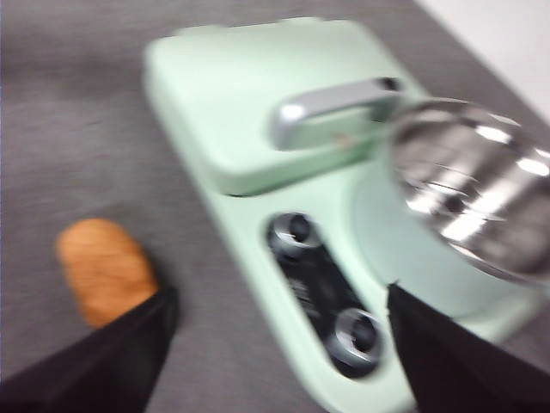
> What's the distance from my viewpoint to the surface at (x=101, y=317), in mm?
267 mm
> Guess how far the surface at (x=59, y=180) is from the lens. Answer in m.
0.351 m
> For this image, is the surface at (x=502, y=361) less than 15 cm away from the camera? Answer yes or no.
yes
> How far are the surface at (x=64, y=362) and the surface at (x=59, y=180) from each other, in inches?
12.6 in
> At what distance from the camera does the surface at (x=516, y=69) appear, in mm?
637 mm
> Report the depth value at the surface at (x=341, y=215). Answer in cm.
33.9 cm
